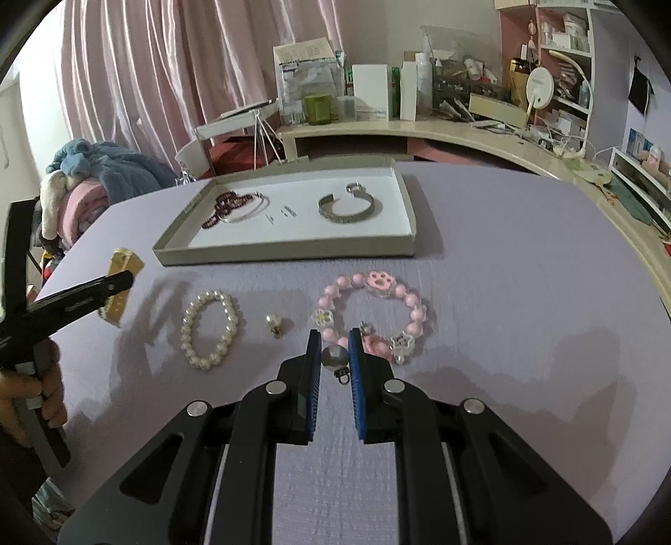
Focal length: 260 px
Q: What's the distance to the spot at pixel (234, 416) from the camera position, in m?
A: Approximately 0.066 m
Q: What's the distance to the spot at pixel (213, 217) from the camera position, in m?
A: Approximately 0.334 m
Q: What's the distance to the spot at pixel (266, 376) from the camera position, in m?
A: Approximately 0.170 m
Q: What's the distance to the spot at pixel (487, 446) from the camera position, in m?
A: Approximately 0.045 m
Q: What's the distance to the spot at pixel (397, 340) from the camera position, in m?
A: Approximately 0.172 m
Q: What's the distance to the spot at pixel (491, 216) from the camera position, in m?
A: Approximately 0.275 m
